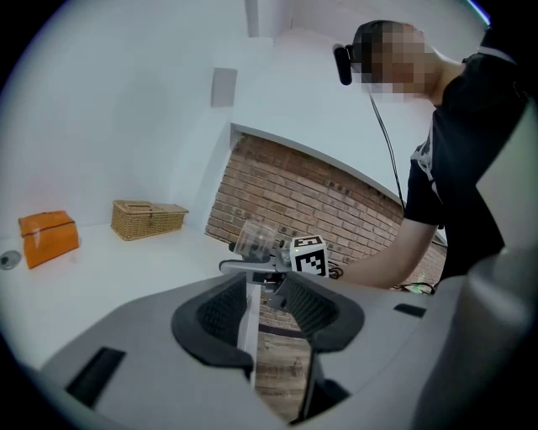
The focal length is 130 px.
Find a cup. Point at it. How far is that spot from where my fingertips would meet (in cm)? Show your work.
Where the fingertips would meet: at (277, 272), depth: about 11.0 cm
Cup: at (254, 241), depth: about 21.6 cm
Forward = object depth - fingertip depth = 21.6 - 11.0 = 10.6 cm
Right of the fingertips: about -3.3 cm
Down from the fingertips: about -0.6 cm
Total distance = sqrt(forward^2 + right^2 + down^2) = sqrt(10.6^2 + (-3.3)^2 + (-0.6)^2) = 11.1 cm
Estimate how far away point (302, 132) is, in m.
0.633
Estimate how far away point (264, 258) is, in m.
0.222
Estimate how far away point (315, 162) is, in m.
0.788
